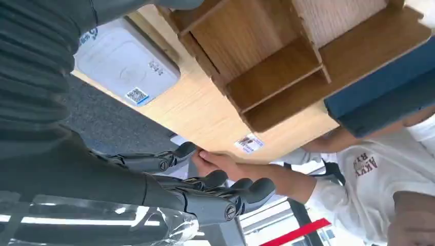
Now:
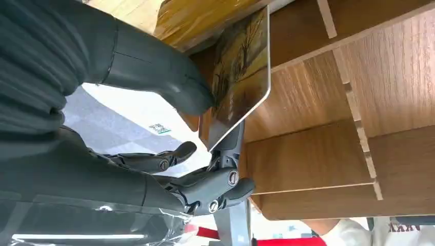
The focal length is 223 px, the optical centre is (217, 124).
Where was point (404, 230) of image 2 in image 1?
[366, 171]
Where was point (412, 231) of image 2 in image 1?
[372, 170]
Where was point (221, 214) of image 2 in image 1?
[209, 228]
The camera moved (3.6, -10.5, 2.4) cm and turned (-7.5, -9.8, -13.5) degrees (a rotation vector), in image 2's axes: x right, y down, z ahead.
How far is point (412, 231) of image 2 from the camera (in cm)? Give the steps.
Same point in image 1: (372, 170)
Lens distortion: small
Without the rotation = (372, 170) rotated by (7.5, 9.8, 13.5) degrees = (416, 188)
Parallax in y = 188 - 231 = -43 px
Pixels from centre = 188 - 124 = 64 px
Depth = (focal length · move down - pixels from centre · move ahead) / parallax = (223 · (-10.5) - 64 · 2.4) / (-43) = (-2341.5 - 153.6) / (-43) = -2495.1 / (-43) = 58.0 cm
